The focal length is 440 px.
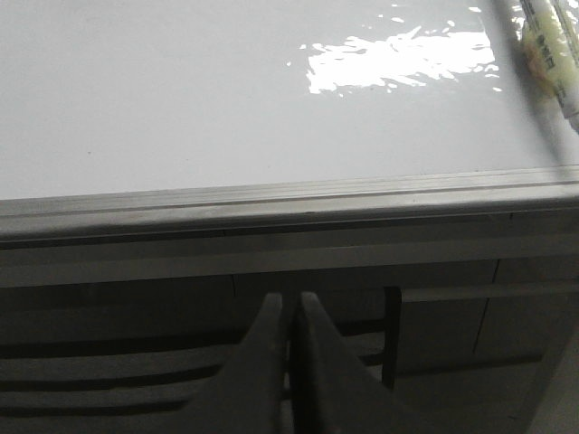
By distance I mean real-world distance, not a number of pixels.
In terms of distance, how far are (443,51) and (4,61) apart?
0.258 m

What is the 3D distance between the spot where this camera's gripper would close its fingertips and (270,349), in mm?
33

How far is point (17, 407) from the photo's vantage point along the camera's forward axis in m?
0.407

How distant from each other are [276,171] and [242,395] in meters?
0.180

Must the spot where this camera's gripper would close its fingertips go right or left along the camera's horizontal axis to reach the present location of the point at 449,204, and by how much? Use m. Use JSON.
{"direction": "right", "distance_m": 0.084}

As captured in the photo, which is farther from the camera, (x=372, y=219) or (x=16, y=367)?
(x=16, y=367)

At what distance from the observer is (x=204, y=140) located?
24.8cm

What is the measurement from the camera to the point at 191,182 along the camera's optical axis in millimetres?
245

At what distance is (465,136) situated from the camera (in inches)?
9.59

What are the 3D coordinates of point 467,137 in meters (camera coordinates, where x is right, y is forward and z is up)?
(0.096, 0.243, 0.033)

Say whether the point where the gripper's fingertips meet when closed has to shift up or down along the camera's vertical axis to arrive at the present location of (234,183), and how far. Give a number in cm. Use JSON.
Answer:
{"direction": "up", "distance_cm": 4.1}

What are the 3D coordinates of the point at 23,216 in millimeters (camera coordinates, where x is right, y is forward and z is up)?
(-145, 245, -10)

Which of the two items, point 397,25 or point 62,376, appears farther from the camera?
point 62,376

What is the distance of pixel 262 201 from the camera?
24.1 cm

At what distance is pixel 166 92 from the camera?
254 millimetres

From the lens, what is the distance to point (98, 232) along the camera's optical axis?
0.243 meters

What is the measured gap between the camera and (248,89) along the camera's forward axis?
253 millimetres

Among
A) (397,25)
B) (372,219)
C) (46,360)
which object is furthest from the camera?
(46,360)

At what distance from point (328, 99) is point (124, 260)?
5.92 inches

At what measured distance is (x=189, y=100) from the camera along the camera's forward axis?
0.252 meters

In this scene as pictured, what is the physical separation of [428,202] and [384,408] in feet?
0.591

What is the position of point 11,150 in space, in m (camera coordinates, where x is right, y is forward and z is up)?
(-0.156, 0.252, 0.027)

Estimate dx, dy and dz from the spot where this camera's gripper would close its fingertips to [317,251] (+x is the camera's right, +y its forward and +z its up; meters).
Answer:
(0.016, 0.139, 0.003)

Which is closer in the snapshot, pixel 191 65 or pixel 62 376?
pixel 191 65

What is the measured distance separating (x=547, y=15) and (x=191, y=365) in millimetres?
350

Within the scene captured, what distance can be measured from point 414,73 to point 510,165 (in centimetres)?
7.4

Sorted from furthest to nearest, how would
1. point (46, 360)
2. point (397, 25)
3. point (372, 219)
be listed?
point (46, 360) > point (397, 25) > point (372, 219)
